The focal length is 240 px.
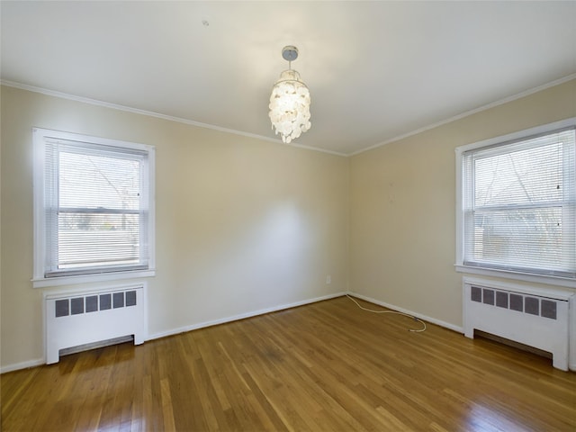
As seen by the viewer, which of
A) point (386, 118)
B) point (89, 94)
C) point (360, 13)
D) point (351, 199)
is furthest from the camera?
point (351, 199)

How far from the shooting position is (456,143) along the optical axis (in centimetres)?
294

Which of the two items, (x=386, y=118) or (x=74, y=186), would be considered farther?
(x=386, y=118)

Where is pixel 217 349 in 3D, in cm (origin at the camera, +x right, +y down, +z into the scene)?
(-76, 144, 254)

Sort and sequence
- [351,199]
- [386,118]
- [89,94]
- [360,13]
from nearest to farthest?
[360,13] < [89,94] < [386,118] < [351,199]

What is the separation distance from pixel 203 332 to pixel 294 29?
3237mm

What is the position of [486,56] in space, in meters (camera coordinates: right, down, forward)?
(1.58, -1.28, 1.88)

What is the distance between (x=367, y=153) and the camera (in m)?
4.15

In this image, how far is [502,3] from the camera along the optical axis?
4.70 ft

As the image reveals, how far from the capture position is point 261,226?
3.56 meters

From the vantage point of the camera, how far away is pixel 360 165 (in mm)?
4285

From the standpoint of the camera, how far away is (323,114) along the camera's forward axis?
288 centimetres

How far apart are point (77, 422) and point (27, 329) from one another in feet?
4.06

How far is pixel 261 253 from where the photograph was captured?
11.6 feet

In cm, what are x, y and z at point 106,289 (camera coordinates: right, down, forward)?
(-192, 78, 250)

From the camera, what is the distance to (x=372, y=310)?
3.63 m

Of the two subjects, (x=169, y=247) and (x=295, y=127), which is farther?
(x=169, y=247)

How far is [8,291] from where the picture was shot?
2162 mm

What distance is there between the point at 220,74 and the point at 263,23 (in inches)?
27.3

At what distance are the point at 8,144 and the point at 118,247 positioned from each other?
4.28ft

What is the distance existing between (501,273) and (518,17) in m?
2.33

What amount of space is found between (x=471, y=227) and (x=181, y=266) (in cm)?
358

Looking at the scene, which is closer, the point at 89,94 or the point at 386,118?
the point at 89,94
